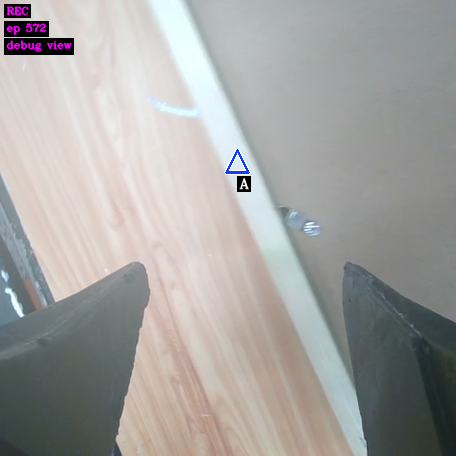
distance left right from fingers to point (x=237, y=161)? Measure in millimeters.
Left 3 mm
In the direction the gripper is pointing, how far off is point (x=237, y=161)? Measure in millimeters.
Roughly 69 mm
